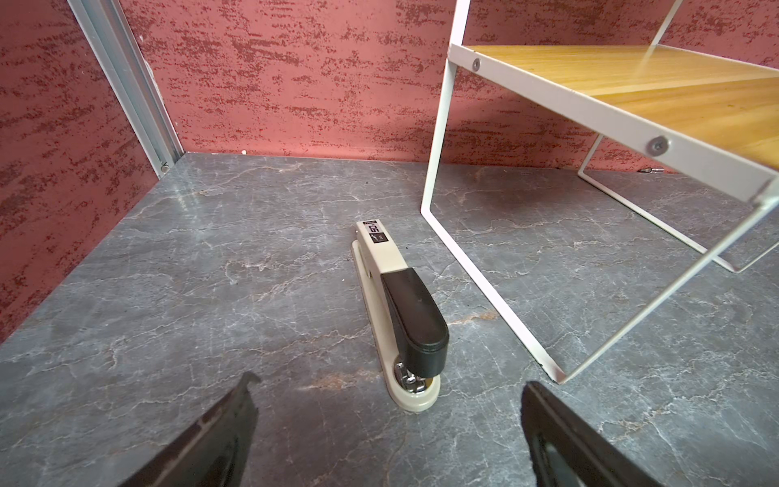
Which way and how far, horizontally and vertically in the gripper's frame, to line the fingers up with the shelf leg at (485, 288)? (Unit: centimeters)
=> right 9.2 cm, then down 6.4 cm
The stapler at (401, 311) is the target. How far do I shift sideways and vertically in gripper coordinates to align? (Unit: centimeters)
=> right 0.9 cm, then down 2.1 cm
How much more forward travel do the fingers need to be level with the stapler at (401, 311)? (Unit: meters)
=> 0.067 m
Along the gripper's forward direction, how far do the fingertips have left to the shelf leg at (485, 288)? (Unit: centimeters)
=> 14.7 cm
